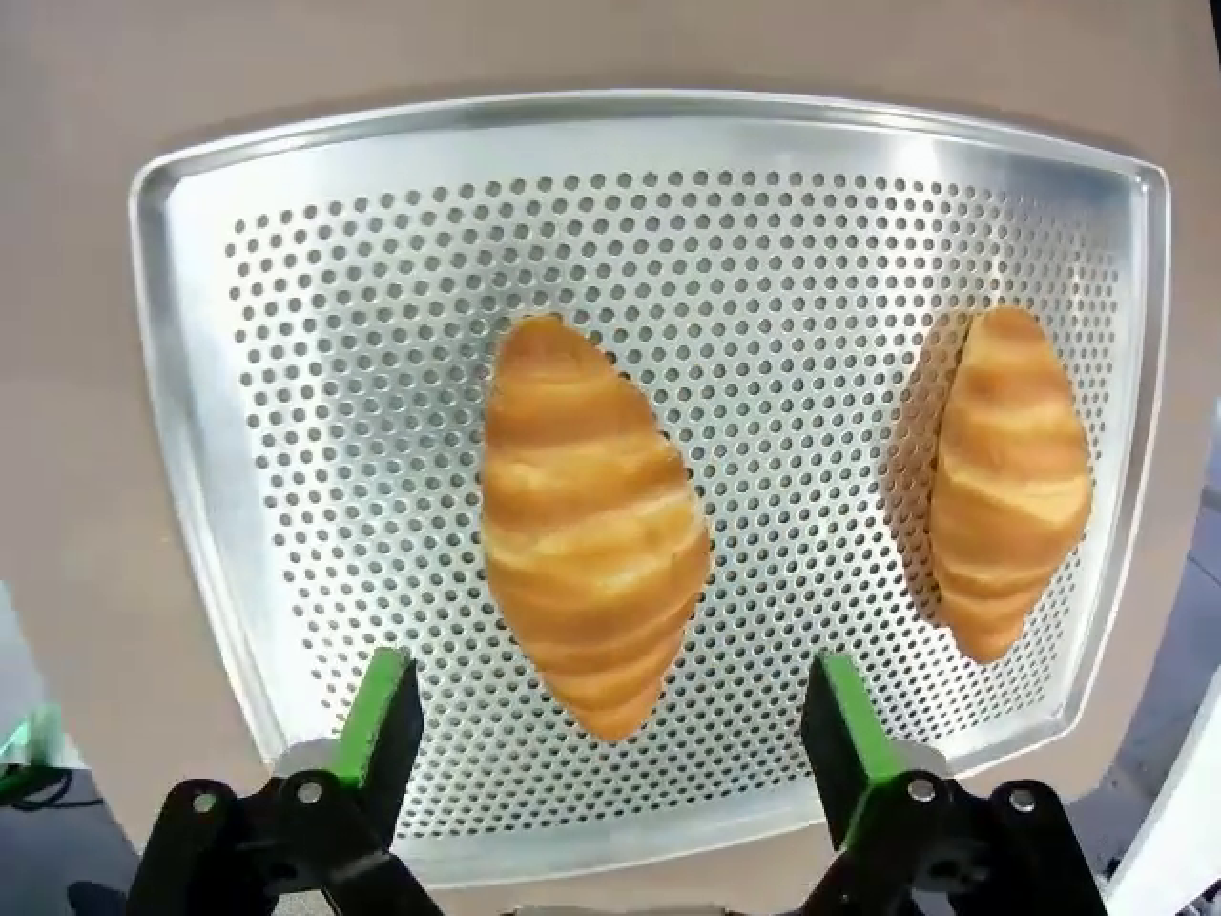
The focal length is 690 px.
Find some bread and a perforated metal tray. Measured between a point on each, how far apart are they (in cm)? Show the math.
Bread: at (596, 533), depth ≈ 18.6 cm
Perforated metal tray: at (783, 258), depth ≈ 21.6 cm
Gap across the image ≈ 10.6 cm
Depth gap = 21.6 - 18.6 = 3.0 cm
Straight-line distance = √(gap across the image² + depth gap²) = √(10.6² + 3.0²) = 11.0 cm
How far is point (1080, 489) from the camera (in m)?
0.21
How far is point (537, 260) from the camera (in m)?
0.20
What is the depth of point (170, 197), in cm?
17.5
